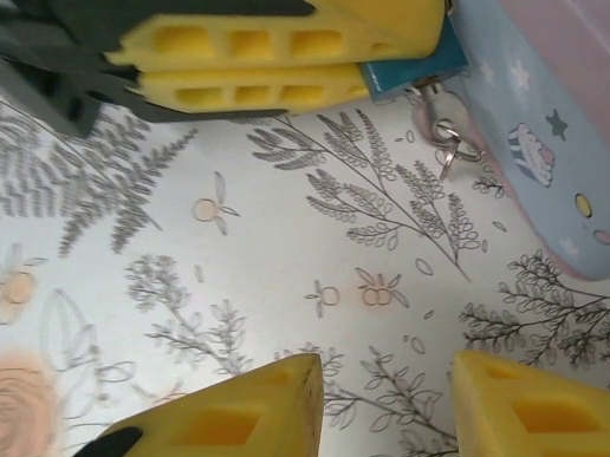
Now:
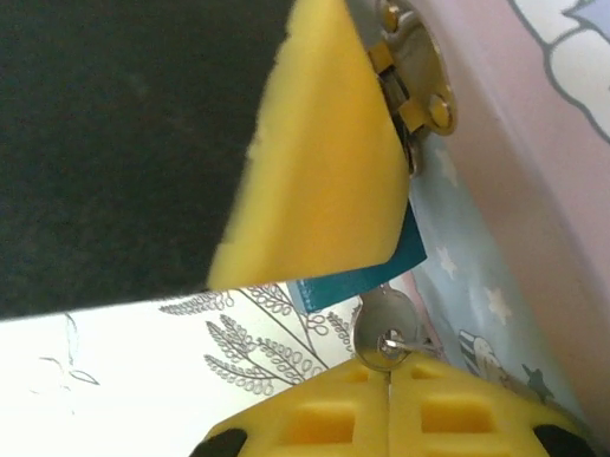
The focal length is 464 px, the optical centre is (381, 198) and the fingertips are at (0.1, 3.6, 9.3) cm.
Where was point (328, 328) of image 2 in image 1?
[395, 176]
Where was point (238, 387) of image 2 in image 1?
[331, 218]
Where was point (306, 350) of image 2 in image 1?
[380, 191]
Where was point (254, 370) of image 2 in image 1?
[342, 205]
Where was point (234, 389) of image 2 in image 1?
[328, 219]
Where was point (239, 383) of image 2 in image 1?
[331, 214]
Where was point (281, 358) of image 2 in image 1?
[361, 197]
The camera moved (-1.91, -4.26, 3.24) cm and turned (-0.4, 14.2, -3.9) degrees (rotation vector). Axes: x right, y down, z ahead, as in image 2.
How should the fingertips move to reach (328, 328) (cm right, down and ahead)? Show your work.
In image 1: (395, 176)
Lens distortion: small
With the camera's turn undone = (395, 176) rotated by (0.4, -14.2, 3.9) degrees = (280, 169)
Parallax in y = 169 − 328 = -159 px
Pixels from centre = 169 − 198 = -29 px
Depth = (focal length × move down − pixels from centre × move ahead) / parallax = (464 × (-4.26) − (-29) × 3.24) / (-159) = (-1976.64 − (-93.96)) / (-159) = -1882.68 / (-159) = 11.8 cm
Right of the camera = (x − centre x) × depth / focal length = (328 − 381) × 11.8 / 464 = -1.3 cm
Down from the camera = (y − centre y) × depth / focal length = (328 − 198) × 11.8 / 464 = 3.3 cm
From the fingertips = (right, down, depth) − fingertips = (-1.3, 3.3, 11.8) − (0.1, 3.6, 9.3) = (-1.4, -0.3, 2.5) cm
Between the fingers? no
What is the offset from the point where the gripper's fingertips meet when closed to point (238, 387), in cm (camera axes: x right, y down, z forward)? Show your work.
In image 1: (331, 218)
Lens distortion: small
With the camera's turn undone = (331, 218) rotated by (0.4, -14.2, 3.9) degrees = (208, 208)
Parallax in y = 208 − 387 = -179 px
Pixels from centre = 208 − 198 = 10 px
Depth = (focal length × move down − pixels from centre × move ahead) / parallax = (464 × (-4.26) − 10 × 3.24) / (-179) = (-1976.64 − 32.4) / (-179) = -2009.04 / (-179) = 11.2 cm
Right of the camera = (x − centre x) × depth / focal length = (238 − 381) × 11.2 / 464 = -3.5 cm
Down from the camera = (y − centre y) × depth / focal length = (387 − 198) × 11.2 / 464 = 4.6 cm
From the fingertips = (right, down, depth) − fingertips = (-3.5, 4.6, 11.2) − (0.1, 3.6, 9.3) = (-3.6, 1.0, 1.9) cm
Between the fingers? maybe
